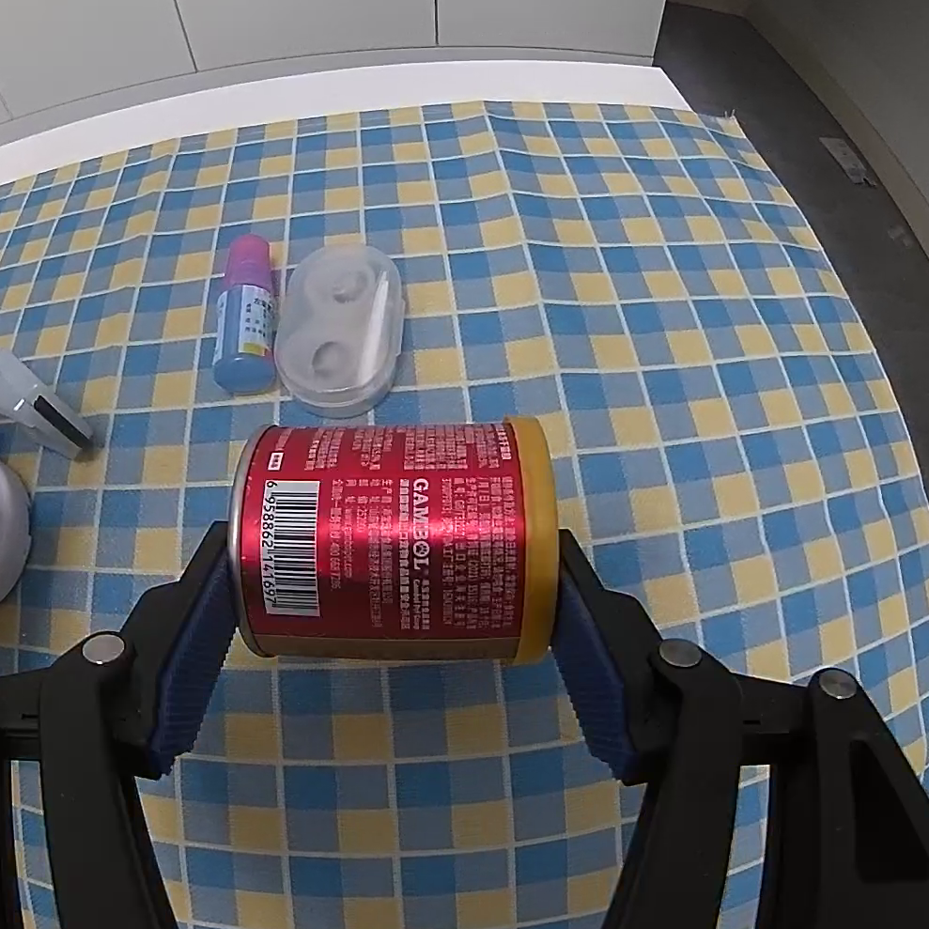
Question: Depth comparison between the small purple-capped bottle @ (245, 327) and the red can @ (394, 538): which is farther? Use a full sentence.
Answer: Measured from the camera, the farther of the small purple-capped bottle @ (245, 327) and the red can @ (394, 538) is the small purple-capped bottle.

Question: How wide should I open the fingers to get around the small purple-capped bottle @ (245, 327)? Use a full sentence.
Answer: Side to side, the width of the small purple-capped bottle @ (245, 327) is about 2 cm.

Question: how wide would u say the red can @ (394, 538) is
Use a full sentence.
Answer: The span of the red can @ (394, 538) from edge to edge is 6 cm.

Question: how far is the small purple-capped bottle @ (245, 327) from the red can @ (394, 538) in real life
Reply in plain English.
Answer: Straight-line distance, the red can @ (394, 538) to the small purple-capped bottle @ (245, 327): 10 cm.

